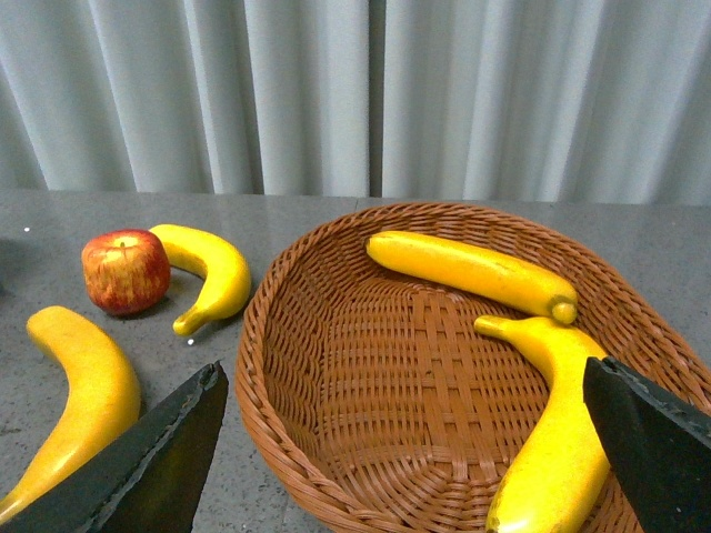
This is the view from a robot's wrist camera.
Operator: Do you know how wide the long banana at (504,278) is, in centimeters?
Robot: Just about 3.7 cm.
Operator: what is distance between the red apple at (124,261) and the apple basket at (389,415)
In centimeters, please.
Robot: Straight line: 24.4 cm.
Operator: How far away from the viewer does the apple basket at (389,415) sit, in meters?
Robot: About 0.273 m from the camera.
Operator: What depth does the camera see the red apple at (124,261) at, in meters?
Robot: It's roughly 0.356 m from the lens.
